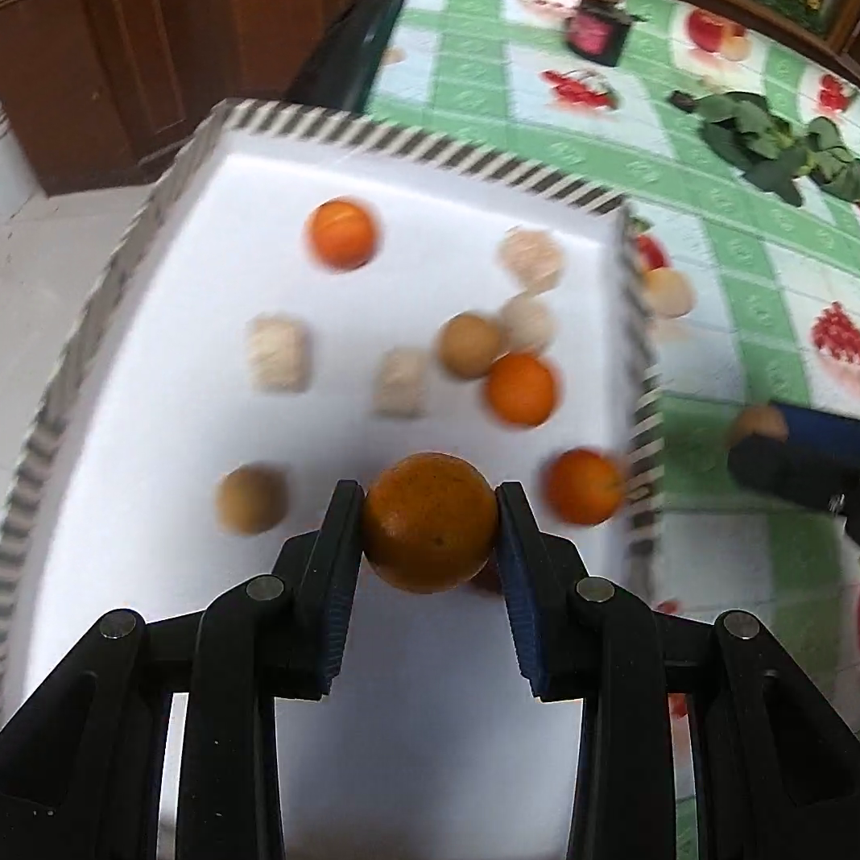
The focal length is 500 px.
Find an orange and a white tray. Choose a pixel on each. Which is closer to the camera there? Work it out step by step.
Orange: pixel (430, 522), depth ≈ 10.3 cm
White tray: pixel (240, 208), depth ≈ 23.0 cm
Compare the depths: 10.3 < 23.0
Answer: orange
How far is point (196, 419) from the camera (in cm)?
18.3
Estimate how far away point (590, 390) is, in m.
0.221
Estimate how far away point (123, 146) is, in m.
1.103
